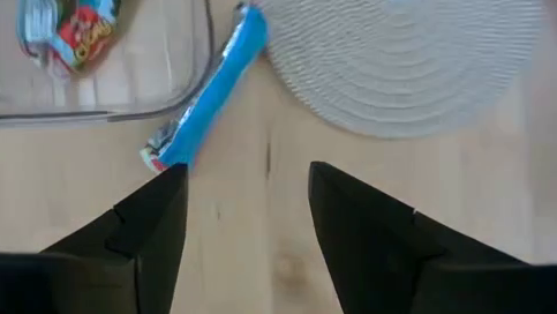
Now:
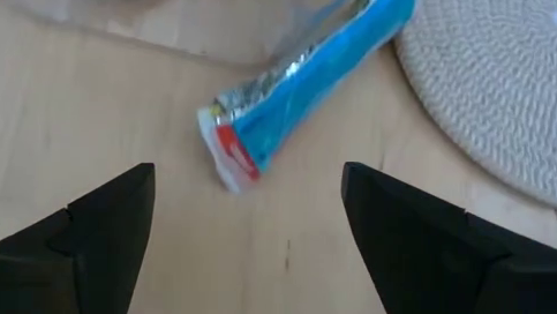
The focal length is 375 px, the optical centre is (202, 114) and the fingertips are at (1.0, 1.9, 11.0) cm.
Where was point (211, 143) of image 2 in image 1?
[153, 169]
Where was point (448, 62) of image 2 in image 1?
[304, 57]
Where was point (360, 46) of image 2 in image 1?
[229, 82]
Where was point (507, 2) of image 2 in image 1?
out of view
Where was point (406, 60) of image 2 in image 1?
[275, 65]
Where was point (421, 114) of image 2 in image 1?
[291, 100]
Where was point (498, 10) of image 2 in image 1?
[342, 1]
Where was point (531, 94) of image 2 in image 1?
[368, 62]
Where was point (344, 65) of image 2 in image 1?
[222, 97]
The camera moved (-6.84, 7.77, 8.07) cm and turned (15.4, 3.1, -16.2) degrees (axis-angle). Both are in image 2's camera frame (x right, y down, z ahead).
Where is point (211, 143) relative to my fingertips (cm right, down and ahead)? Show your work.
Same point in image 1: (153, 169)
Lens distortion: small
Corrected for the turn = (153, 169) rotated by (-15.4, -3.1, 16.2) degrees = (98, 258)
Shift in y = 258 - 143 = 115 px
Pixels from centre = 258 - 114 = 144 px
Depth = (focal length * move down - pixels from centre * move ahead) / shift = (375 * 7.77 - 144 * 8.07) / 115 = (2913.75 - 1162.08) / 115 = 1751.67 / 115 = 15.2 cm
Right of the camera = (x - centre x) * depth / focal length = (211 - 202) * 15.2 / 375 = 0.4 cm
Down from the camera = (y - centre y) * depth / focal length = (143 - 114) * 15.2 / 375 = 1.2 cm
Offset = (right, down, depth) - fingertips = (0.4, 1.2, 15.2) - (1.0, 1.9, 11.0) = (-0.6, -0.7, 4.2) cm
Between the fingers? no
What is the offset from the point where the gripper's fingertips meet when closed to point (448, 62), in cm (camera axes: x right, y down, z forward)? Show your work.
Same point in image 1: (304, 57)
Lens distortion: small
Corrected for the turn = (304, 57) rotated by (-15.4, -3.1, 16.2) degrees = (281, 185)
Shift in x = 281 - 448 = -167 px
Pixels from centre = 281 - 202 = 79 px
Depth = (focal length * move right - pixels from centre * move ahead) / shift = (375 * (-6.84) - 79 * 8.07) / (-167) = (-2565 - 637.53) / (-167) = -3202.53 / (-167) = 19.2 cm
Right of the camera = (x - centre x) * depth / focal length = (448 - 202) * 19.2 / 375 = 12.6 cm
Down from the camera = (y - centre y) * depth / focal length = (62 - 114) * 19.2 / 375 = -2.7 cm
Offset = (right, down, depth) - fingertips = (12.6, -2.7, 19.2) - (1.0, 1.9, 11.0) = (11.6, -4.6, 8.2) cm
Between the fingers? no
